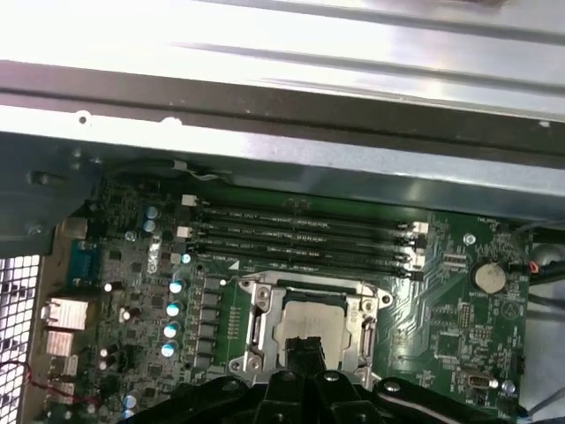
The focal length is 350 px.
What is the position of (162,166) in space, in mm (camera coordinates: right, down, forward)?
(-64, -27, 189)

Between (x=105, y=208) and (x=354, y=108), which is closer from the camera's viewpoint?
(x=354, y=108)

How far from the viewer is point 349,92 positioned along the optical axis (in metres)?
0.26

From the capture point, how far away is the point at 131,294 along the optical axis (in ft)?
0.77

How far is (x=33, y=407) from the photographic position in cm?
20.7

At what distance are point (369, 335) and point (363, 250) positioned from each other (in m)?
0.06

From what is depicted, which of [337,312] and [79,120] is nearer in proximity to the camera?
[79,120]

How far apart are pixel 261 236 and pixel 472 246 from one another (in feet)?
0.47

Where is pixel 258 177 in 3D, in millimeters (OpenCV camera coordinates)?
(-14, -24, 220)

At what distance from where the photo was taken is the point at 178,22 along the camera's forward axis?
0.27 metres

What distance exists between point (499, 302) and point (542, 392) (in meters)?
0.07

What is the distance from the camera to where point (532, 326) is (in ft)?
0.81

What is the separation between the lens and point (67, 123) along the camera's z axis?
0.293ft

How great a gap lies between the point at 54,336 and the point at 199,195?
121 millimetres

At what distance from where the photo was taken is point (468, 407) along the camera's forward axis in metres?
0.10

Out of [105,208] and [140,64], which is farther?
[140,64]

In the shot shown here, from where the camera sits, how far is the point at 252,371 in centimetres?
22.7

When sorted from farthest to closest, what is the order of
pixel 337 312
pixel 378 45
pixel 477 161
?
1. pixel 378 45
2. pixel 337 312
3. pixel 477 161

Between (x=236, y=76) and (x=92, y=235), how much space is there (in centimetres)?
15.2

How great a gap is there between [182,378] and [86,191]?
0.443 ft

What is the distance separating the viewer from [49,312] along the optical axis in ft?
0.67

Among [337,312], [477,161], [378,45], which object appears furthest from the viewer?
[378,45]

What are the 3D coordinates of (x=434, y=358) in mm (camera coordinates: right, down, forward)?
(103, 95, 232)
